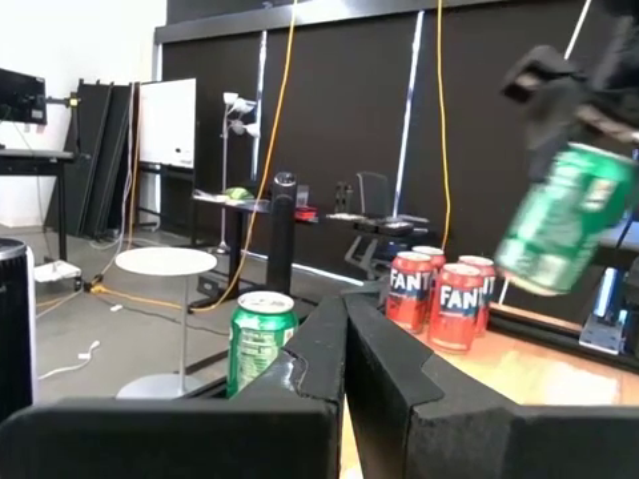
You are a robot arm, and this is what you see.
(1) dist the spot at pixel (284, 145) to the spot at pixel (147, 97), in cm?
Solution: ~167 cm
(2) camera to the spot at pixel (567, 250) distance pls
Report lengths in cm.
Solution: ~31 cm
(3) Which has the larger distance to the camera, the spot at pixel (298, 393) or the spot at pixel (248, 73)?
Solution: the spot at pixel (248, 73)
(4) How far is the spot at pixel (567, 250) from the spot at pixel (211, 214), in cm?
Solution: ~383 cm
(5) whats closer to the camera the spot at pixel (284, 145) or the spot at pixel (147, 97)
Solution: the spot at pixel (284, 145)
